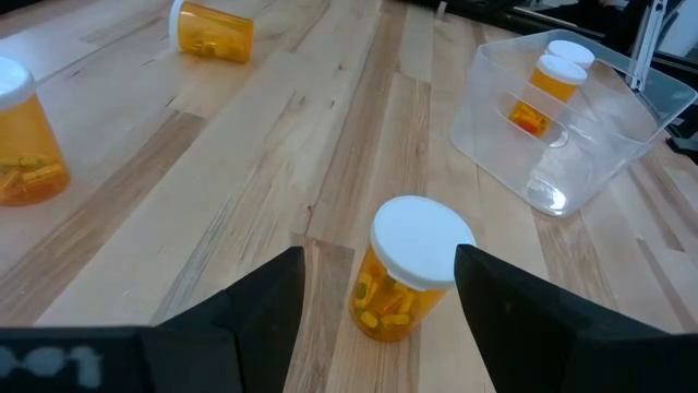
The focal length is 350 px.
Query: Turning the picture a quarter turn counterclockwise, is the cap seen at [17, 75] then below or above the pill bottle seen at [420, 229]?
[A] below
[B] above
Result: [A] below
Query: If the robot turns its camera a little to the right, does the cap seen at [17, 75] move toward the middle of the view?
[A] no
[B] yes
Result: [A] no
